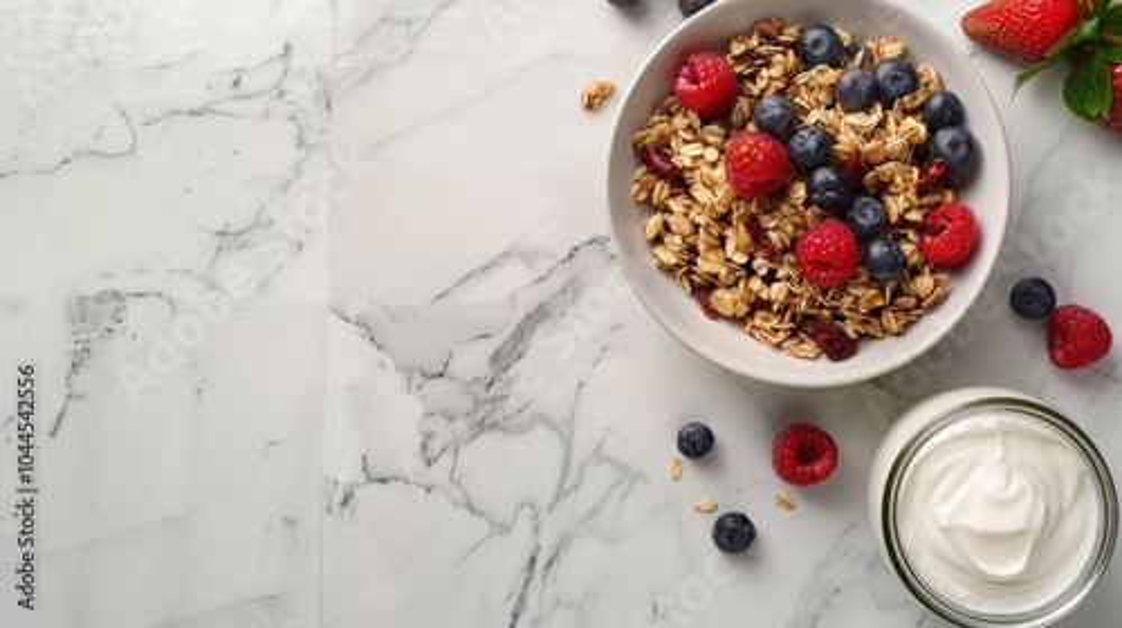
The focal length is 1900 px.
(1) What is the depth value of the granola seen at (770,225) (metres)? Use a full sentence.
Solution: The z-distance from the camera to the granola seen at (770,225) is 0.640 metres.
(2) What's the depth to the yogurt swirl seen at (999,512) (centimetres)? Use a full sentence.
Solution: Measured from the camera, the yogurt swirl seen at (999,512) is 60.5 centimetres away.
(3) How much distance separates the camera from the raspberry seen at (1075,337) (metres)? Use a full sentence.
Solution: The camera sees the raspberry seen at (1075,337) at a depth of 0.656 metres.
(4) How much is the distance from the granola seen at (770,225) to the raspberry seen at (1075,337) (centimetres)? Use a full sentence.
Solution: The Euclidean distance from the granola seen at (770,225) to the raspberry seen at (1075,337) measures 11.5 centimetres.
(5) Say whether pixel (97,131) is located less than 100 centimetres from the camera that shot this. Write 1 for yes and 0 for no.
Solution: 1
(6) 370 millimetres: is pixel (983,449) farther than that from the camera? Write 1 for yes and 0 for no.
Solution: 1
